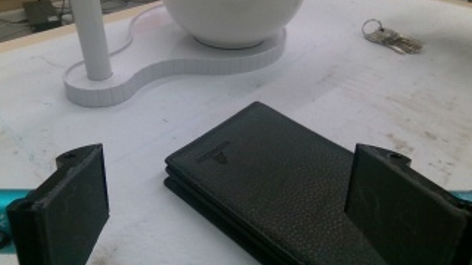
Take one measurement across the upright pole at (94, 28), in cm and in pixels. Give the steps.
True span ≈ 1.8 cm
Endpoints: (79, 32), (103, 27)
Span in the image = √((103 − 79)² + (32 − 27)²) = 25 px
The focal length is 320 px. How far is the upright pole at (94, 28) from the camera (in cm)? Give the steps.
Distance = focal length × true span ÷ span in the image = 320 × 1.8 ÷ 25 = 23.0 cm
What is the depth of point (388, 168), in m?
0.086
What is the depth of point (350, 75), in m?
0.304
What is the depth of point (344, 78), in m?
0.301
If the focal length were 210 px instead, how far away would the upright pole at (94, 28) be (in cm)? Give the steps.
Distance = focal length × true span ÷ span in the image = 210 × 1.8 ÷ 25 = 15.1 cm
